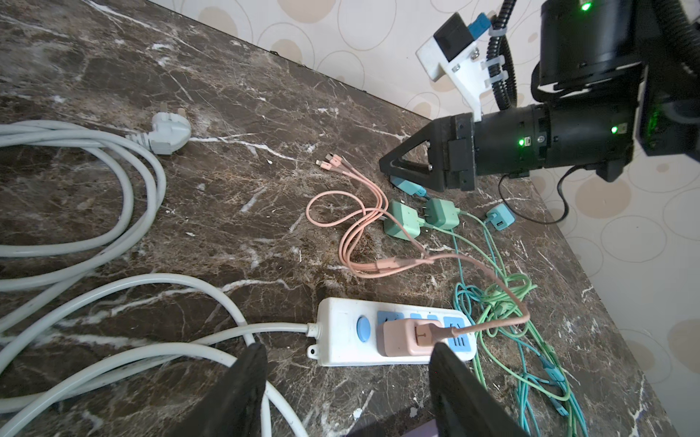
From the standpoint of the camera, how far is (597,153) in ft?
0.656

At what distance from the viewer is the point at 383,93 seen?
21.64 inches

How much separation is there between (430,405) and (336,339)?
136mm

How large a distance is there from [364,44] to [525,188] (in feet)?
1.771

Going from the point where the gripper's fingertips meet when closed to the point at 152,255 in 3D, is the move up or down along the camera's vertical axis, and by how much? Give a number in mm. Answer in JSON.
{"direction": "up", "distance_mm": 22}

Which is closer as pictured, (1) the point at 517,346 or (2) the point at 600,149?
(2) the point at 600,149

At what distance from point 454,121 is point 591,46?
98 millimetres

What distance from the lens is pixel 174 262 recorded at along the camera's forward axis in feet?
0.679

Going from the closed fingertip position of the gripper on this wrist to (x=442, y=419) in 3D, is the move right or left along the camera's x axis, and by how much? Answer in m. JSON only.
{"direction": "right", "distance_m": 0.033}

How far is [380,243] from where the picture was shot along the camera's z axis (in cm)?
32.5

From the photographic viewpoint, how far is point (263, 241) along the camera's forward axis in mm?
252

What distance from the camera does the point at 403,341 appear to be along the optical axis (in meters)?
0.195

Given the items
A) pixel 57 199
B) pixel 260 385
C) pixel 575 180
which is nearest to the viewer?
pixel 260 385

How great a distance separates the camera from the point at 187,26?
1.122ft

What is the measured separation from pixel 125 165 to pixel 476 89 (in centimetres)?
33.1

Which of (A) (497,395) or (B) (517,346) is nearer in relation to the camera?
(A) (497,395)

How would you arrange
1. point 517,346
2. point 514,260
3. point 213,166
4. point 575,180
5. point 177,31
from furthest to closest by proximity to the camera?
point 575,180, point 514,260, point 517,346, point 177,31, point 213,166

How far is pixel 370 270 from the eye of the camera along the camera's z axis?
29.4 centimetres

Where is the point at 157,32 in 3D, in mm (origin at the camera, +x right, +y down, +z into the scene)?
(-242, -223, 313)

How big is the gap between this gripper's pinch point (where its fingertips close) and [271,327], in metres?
0.133

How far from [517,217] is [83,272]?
691 millimetres

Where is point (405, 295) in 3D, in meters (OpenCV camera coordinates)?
(0.073, 0.090, 0.305)

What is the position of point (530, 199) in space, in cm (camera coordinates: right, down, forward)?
(48.2, -4.7, 64.2)

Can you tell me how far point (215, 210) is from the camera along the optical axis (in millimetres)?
244

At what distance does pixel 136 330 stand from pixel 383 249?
251 millimetres

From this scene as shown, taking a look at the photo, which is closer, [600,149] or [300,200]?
[600,149]

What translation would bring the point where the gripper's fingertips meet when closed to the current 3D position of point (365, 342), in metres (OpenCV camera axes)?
(0.017, 0.054, 0.127)
